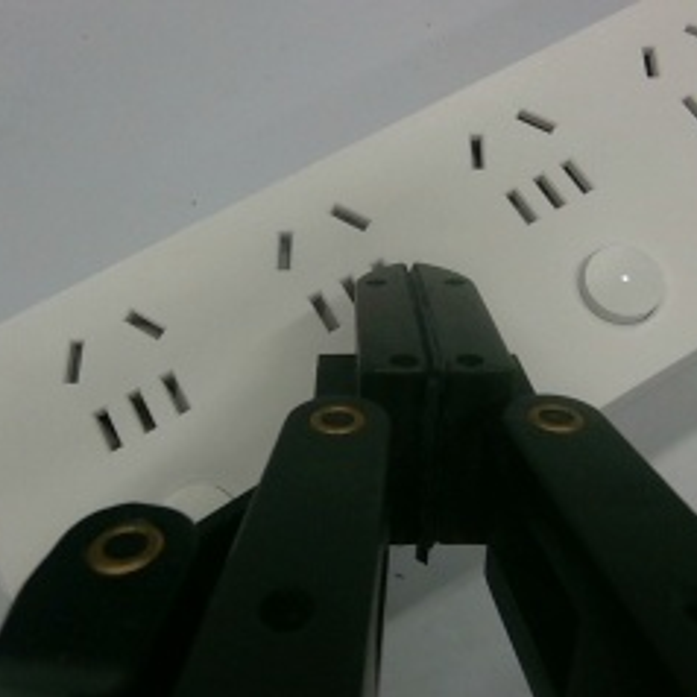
Hit the power strip sideways toward the nearest side edge of the frame. Which way is that, left or right? right
Of the two sideways gaps around the power strip, is the gap to the left border the larger one? yes
